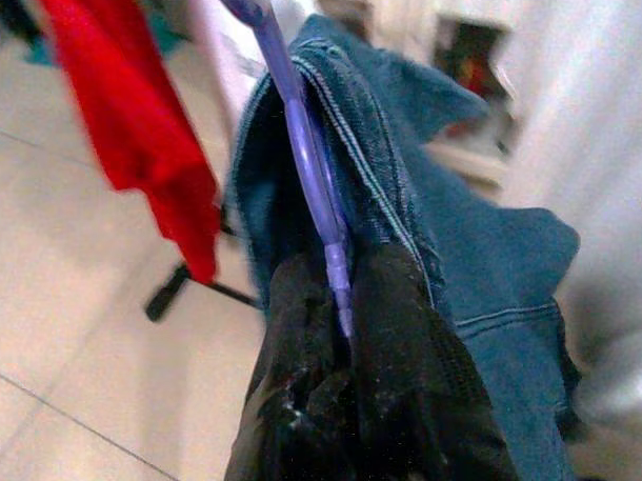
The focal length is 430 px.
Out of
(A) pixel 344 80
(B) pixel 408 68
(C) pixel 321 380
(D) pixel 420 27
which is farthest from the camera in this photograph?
(D) pixel 420 27

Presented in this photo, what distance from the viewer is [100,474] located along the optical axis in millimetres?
693

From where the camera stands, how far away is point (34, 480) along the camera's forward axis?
68.1 cm

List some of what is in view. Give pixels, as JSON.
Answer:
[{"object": "purple hanger", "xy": [301, 149]}]

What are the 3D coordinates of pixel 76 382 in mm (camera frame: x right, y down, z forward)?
(-439, 255, 759)

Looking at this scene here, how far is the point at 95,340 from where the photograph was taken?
80.1cm

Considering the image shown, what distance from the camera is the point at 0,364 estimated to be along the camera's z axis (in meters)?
0.761

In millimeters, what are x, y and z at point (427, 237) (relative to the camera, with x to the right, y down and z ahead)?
(27, -1, 109)

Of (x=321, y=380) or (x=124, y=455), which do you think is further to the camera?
(x=124, y=455)

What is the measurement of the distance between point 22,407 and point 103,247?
323mm

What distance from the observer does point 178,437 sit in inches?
28.83

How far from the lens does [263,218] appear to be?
0.106 meters

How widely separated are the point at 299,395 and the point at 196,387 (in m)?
0.795

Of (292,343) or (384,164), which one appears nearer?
(292,343)

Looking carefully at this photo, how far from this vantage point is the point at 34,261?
0.863 m

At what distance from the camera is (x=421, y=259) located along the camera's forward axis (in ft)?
0.345

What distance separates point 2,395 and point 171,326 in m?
0.294

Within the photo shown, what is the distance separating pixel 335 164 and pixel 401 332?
1.74 inches
